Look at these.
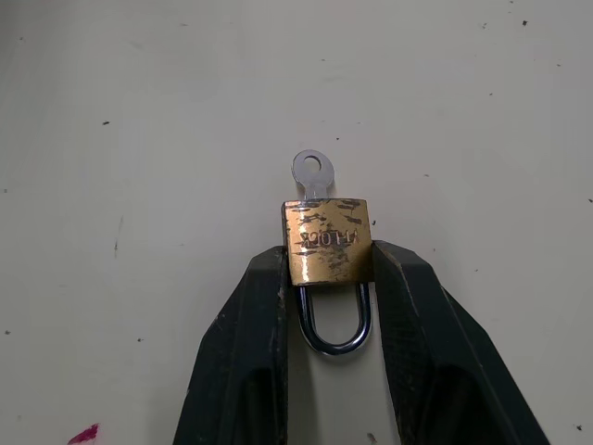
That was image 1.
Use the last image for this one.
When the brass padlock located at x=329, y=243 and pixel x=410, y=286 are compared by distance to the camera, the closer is pixel x=410, y=286.
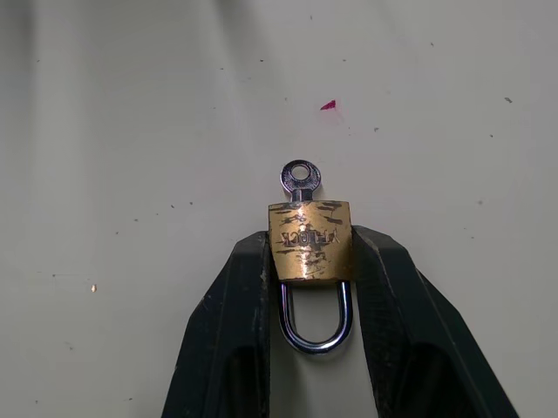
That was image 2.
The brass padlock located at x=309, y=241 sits 96 mm from the camera.
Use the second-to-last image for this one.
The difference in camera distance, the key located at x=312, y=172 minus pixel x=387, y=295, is 29 mm.
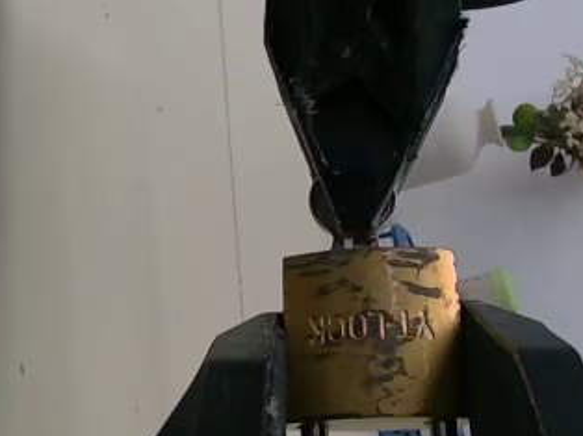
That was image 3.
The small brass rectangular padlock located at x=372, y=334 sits 95 mm from the camera.
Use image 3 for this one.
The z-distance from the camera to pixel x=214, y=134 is 385 mm.
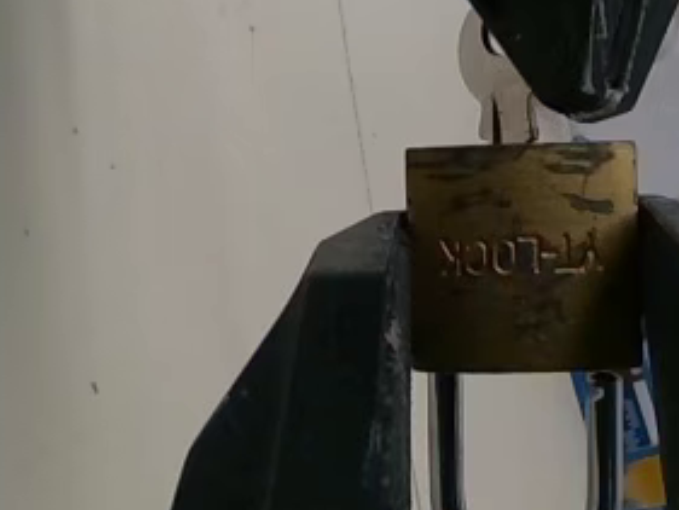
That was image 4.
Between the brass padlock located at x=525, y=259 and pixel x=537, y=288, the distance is 3 mm.
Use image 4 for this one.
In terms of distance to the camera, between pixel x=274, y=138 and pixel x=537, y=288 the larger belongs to pixel x=274, y=138.
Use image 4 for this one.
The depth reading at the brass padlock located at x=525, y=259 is 97 mm.
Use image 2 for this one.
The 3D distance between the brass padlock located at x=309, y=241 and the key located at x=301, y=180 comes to 23 mm.
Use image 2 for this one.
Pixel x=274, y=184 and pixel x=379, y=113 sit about 49 mm from each other.
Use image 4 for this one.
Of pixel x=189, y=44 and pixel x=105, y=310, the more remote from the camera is pixel x=189, y=44.
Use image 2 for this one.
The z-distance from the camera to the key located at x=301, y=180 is 110 mm.
